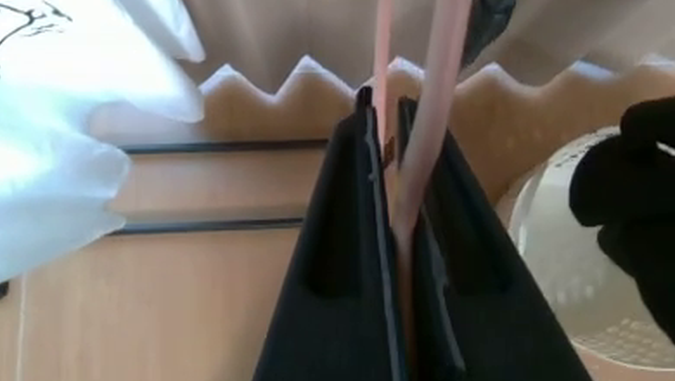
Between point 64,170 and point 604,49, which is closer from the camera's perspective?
point 64,170

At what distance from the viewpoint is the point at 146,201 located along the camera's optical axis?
1183mm

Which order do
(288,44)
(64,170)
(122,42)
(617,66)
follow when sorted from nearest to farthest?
1. (122,42)
2. (64,170)
3. (288,44)
4. (617,66)

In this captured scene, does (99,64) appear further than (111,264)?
No

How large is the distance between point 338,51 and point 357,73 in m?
0.078

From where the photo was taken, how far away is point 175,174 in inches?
47.18

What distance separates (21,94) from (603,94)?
1176 mm

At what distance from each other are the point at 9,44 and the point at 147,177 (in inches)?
25.66

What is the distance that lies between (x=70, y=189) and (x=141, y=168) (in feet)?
1.551

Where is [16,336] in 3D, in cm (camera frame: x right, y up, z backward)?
(-63.4, -28.8, -114.3)

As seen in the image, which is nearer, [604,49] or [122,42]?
[122,42]

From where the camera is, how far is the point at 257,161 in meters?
1.214

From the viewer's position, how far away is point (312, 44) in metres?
1.114

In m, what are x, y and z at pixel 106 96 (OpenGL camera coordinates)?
(-0.302, 0.124, -0.737)

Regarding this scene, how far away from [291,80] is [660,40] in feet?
2.467

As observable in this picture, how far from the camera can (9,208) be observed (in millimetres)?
603

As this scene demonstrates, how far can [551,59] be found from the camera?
111.3 centimetres

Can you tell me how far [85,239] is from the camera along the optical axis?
77.3cm

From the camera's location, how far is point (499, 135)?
125.1 centimetres

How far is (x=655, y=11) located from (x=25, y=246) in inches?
37.60

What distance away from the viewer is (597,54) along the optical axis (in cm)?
114.8

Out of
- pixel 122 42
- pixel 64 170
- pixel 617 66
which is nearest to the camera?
pixel 122 42

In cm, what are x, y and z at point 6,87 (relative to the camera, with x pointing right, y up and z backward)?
(-33.1, 10.3, -56.2)
